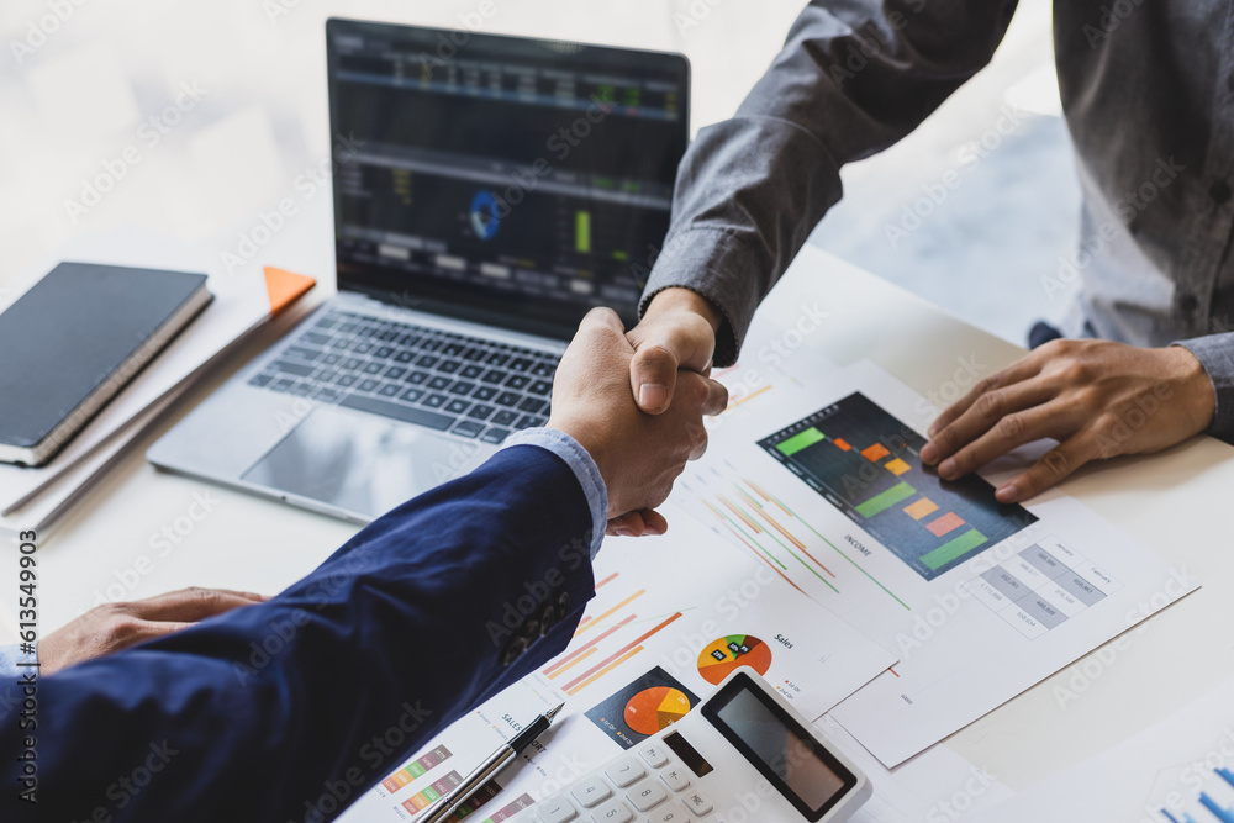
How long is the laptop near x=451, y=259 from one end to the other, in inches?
15.3 inches.
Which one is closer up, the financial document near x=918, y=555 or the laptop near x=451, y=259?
The financial document.
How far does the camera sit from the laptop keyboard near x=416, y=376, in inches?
38.3 inches.
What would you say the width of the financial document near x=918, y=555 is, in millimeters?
182 millimeters.
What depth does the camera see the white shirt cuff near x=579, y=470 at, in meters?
0.742 meters.
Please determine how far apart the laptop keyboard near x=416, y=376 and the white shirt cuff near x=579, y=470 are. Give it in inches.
10.4 inches.
